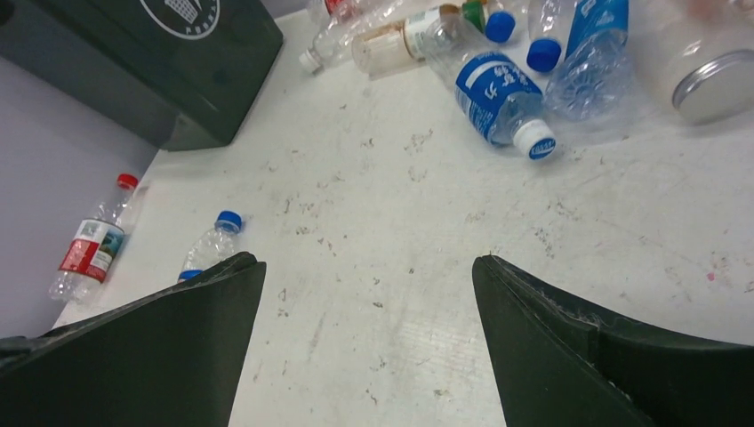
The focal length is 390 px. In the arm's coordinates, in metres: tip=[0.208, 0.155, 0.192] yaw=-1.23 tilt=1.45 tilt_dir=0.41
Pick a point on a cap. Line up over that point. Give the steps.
Cap: at (535, 142)
Where the gripper would land: (490, 355)
Offset right in the image ≈ 0.072 m
Offset up in the image ≈ 0.155 m
Image right, in the arm's axes = (cos(yaw), sin(yaw)) = (cos(-1.23), sin(-1.23)) = (0.334, -0.942)
Image up, in the arm's axes = (-sin(yaw), cos(yaw)) = (0.942, 0.334)
Move = offset right * image right + offset up * image up = 0.072 * (0.334, -0.942) + 0.155 * (0.942, 0.334) = (0.170, -0.016) m
New position = tip + move = (0.208, 0.155) + (0.170, -0.016) = (0.378, 0.139) m
Distance to move = sqrt(0.170^2 + (-0.016)^2) = 0.171 m
Lined up to begin with (within 0.02 m)? 0.171 >= 0.02, so no
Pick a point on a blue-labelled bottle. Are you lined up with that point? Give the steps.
Blue-labelled bottle: at (592, 77)
Where the gripper would land: (490, 355)
Offset right in the image ≈ 0.126 m
Offset up in the image ≈ 0.190 m
Image right, in the arm's axes = (cos(yaw), sin(yaw)) = (cos(-1.23), sin(-1.23)) = (0.334, -0.942)
Image up, in the arm's axes = (-sin(yaw), cos(yaw)) = (0.942, 0.334)
Move = offset right * image right + offset up * image up = 0.126 * (0.334, -0.942) + 0.190 * (0.942, 0.334) = (0.221, -0.055) m
New position = tip + move = (0.208, 0.155) + (0.221, -0.055) = (0.429, 0.100) m
Distance to move = sqrt(0.221^2 + (-0.055)^2) = 0.228 m
Lined up (within 0.02 m)? 0.228 >= 0.02, so no
